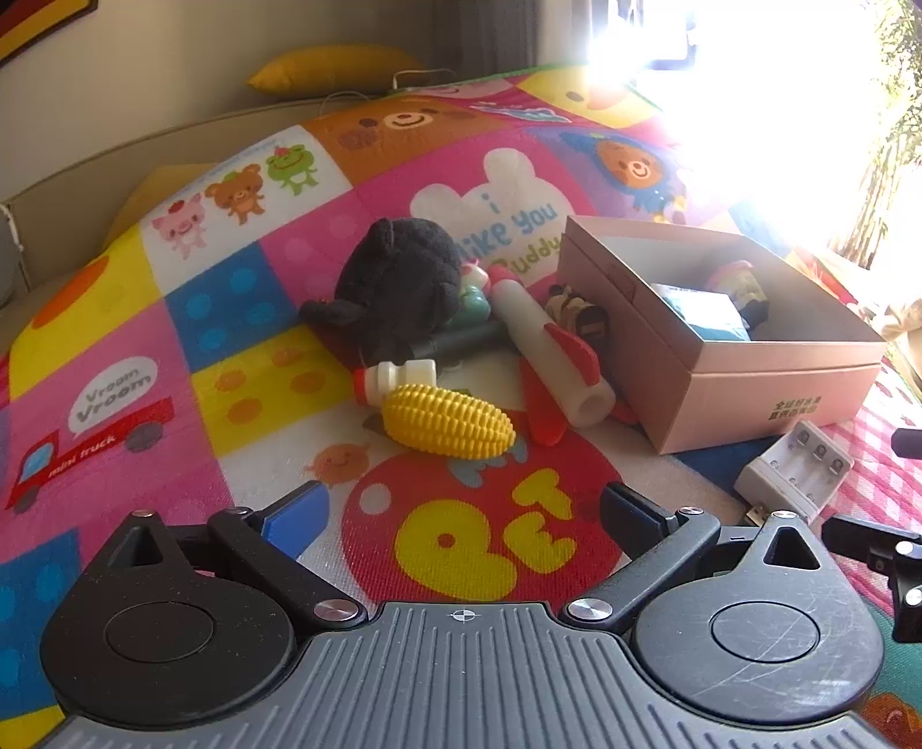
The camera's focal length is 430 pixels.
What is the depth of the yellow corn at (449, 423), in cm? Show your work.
Real size: about 6.5 cm
Edge pixels: (382, 407), (514, 440)
Size in the image = sqrt((514 - 382)^2 + (440 - 407)^2) = 136 px
Distance = focal length * real size / size in the image = 430 * 6.5 / 136 = 20.6 cm
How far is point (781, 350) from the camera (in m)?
0.175
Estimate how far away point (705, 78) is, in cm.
177.9
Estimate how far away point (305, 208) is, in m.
0.341
